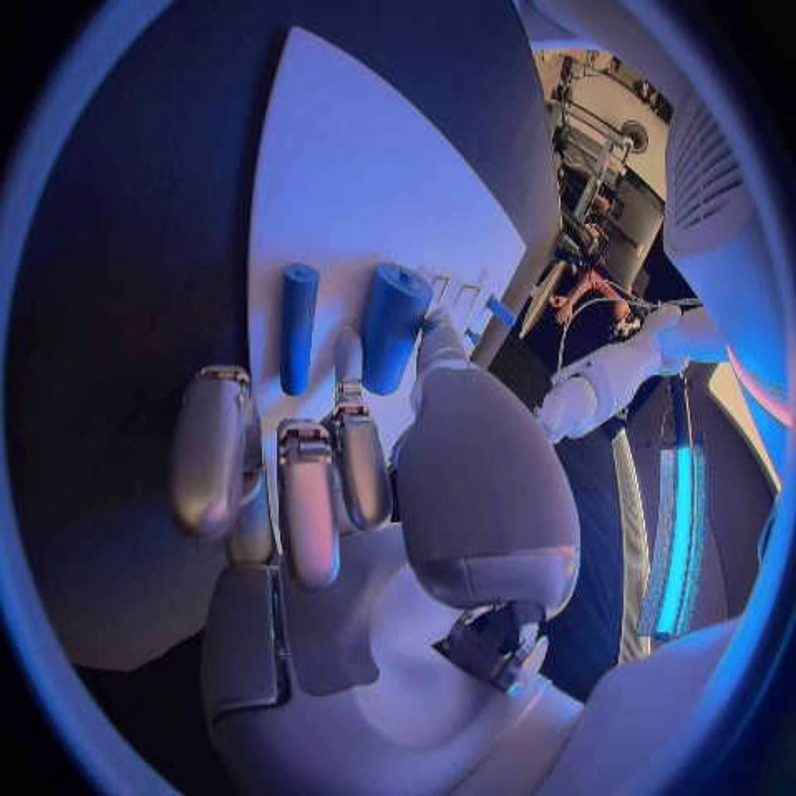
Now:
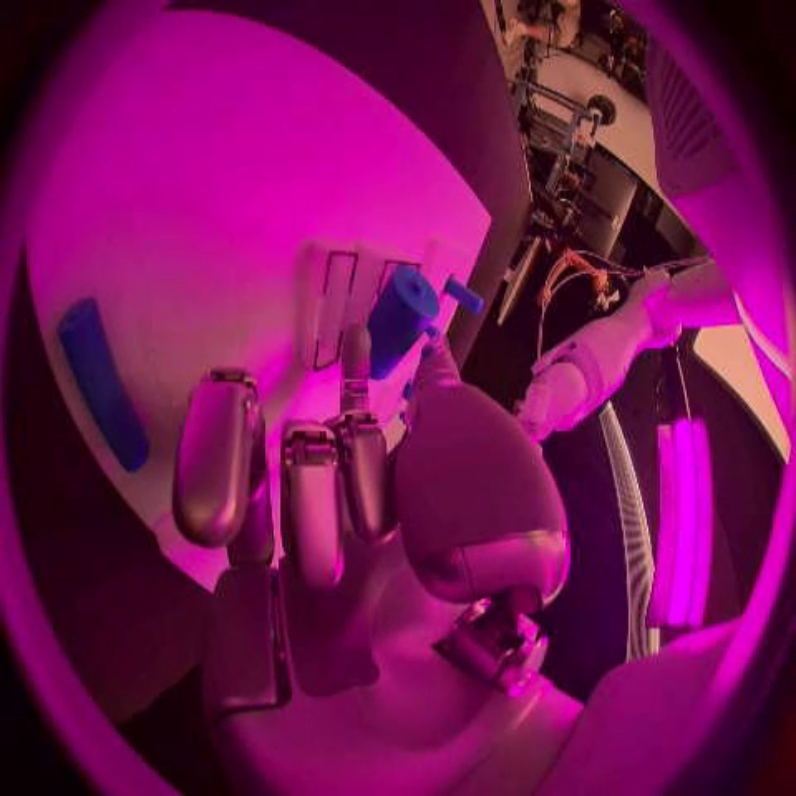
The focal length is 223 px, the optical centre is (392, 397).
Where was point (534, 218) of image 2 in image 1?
[562, 241]
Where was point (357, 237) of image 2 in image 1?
[442, 266]
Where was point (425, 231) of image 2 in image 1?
[480, 262]
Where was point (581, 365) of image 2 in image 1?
[594, 382]
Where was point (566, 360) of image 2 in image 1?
[581, 376]
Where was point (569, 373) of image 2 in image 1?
[583, 388]
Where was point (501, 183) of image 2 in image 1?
[537, 218]
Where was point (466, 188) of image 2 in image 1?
[511, 227]
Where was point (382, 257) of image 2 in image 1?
[459, 284]
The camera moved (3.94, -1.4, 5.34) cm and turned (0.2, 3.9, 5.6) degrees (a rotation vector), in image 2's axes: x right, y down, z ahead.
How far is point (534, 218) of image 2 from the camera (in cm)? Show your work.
Same point in image 1: (562, 241)
Lens distortion: too large to triangulate
Estimated depth ≈ 49.5 cm
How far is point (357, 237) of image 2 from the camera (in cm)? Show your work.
Same point in image 1: (442, 266)
Lens distortion: too large to triangulate
Estimated depth ≈ 11.0 cm
